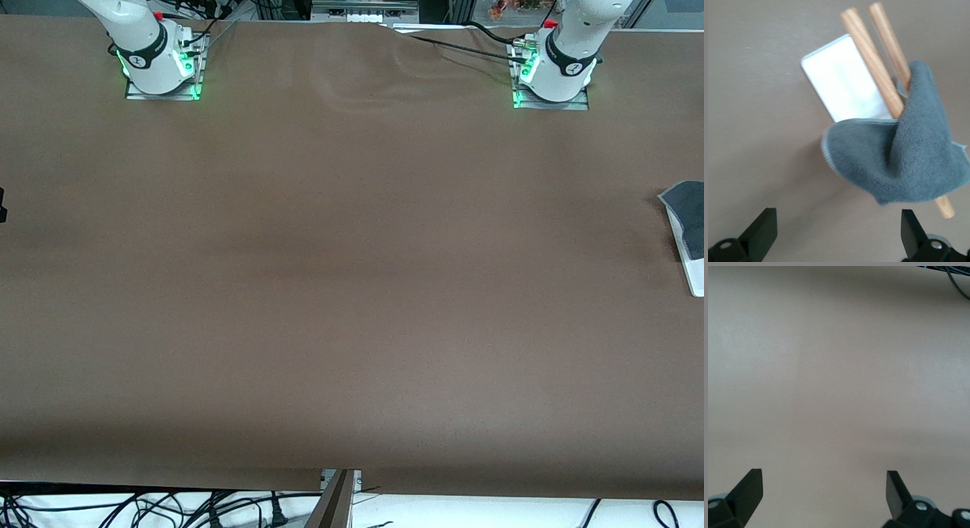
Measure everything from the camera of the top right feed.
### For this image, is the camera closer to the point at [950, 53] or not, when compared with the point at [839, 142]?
nope

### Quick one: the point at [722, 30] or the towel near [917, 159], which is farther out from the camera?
point at [722, 30]

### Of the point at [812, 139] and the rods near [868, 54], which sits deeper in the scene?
point at [812, 139]

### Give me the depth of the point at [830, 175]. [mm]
320

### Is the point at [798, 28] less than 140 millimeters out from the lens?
nope

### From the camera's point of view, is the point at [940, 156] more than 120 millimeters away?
yep

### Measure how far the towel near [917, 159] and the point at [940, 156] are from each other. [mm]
23

